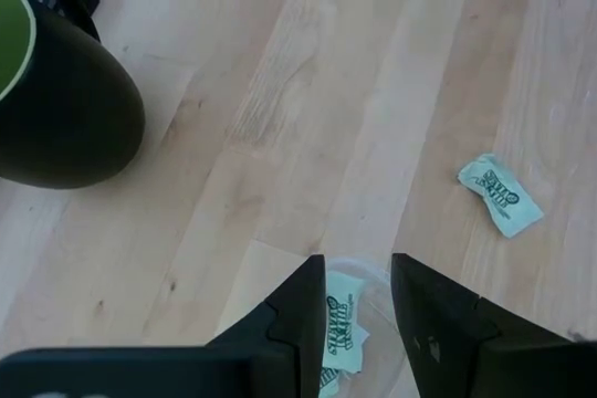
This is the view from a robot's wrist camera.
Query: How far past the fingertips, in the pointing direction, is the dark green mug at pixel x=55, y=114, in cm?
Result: 9.5 cm.
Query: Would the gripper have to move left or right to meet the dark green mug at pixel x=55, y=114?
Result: Left.
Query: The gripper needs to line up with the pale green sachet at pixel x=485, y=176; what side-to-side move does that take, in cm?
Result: Right: 10.2 cm.
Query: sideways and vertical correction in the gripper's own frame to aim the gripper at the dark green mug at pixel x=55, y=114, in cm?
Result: Left: 15.1 cm; up: 3.5 cm.
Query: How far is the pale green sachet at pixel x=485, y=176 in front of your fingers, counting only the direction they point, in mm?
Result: 141 mm.
